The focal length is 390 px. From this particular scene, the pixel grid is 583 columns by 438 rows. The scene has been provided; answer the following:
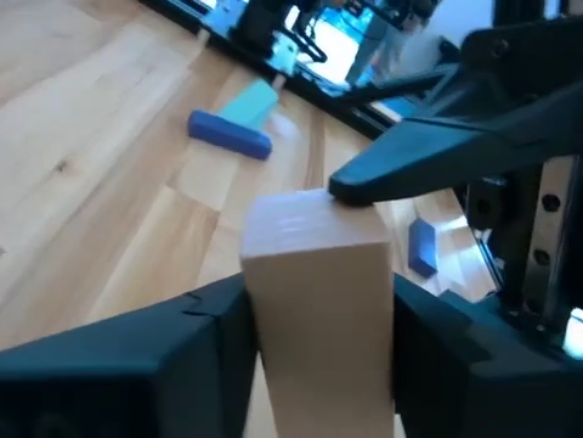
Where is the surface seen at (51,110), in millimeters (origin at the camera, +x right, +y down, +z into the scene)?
(-166, -75, 265)

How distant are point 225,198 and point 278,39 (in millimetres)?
326

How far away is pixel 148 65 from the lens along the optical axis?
376mm

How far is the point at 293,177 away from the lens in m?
0.374

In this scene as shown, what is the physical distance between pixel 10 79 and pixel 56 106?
34 millimetres

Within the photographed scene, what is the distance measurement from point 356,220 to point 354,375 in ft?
0.119

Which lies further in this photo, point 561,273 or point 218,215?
point 218,215

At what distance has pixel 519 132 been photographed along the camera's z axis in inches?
3.85

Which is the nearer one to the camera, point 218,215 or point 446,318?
point 446,318

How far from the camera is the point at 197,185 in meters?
0.292

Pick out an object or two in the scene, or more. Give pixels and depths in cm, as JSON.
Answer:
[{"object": "tan wooden block", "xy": [318, 292], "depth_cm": 8.3}]

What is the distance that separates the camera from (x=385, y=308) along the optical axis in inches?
3.33

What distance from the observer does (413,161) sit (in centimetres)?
9.7

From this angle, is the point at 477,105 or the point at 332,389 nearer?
the point at 332,389

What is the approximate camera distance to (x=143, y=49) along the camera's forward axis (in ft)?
1.286

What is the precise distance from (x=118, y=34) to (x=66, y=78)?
11.6cm

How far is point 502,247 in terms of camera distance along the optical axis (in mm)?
157

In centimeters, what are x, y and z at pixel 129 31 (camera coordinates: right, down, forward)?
(-16.9, -19.5, 40.3)
